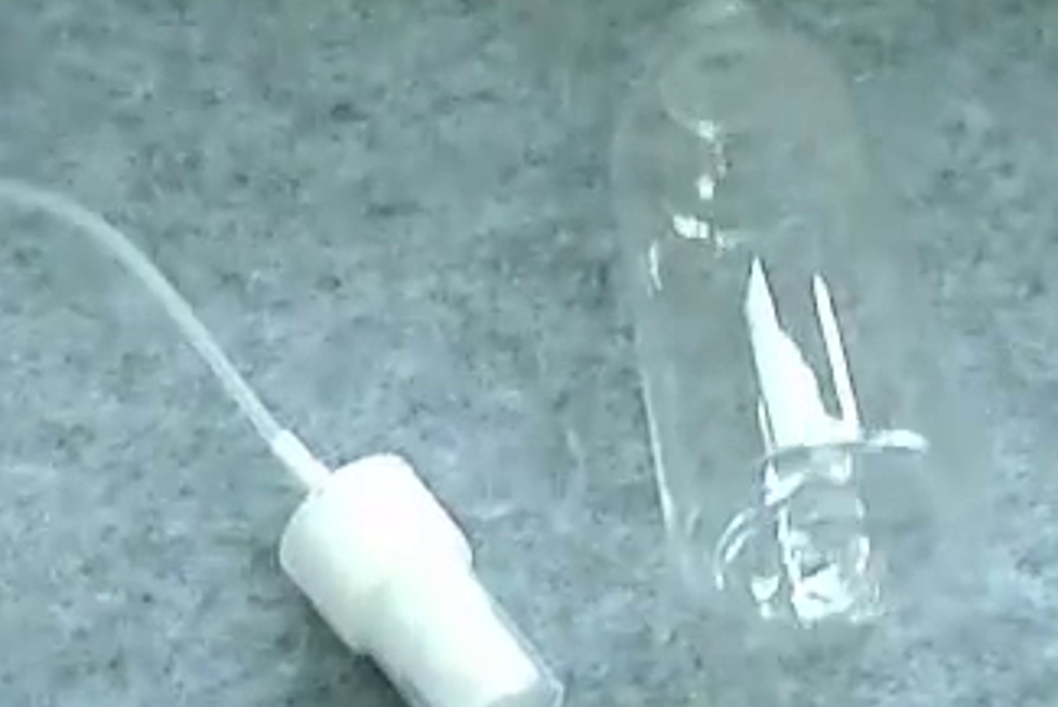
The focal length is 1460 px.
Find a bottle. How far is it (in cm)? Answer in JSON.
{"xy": [799, 451], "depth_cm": 22.9}
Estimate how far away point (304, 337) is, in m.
0.25
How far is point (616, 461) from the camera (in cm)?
22.9
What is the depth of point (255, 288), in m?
0.25
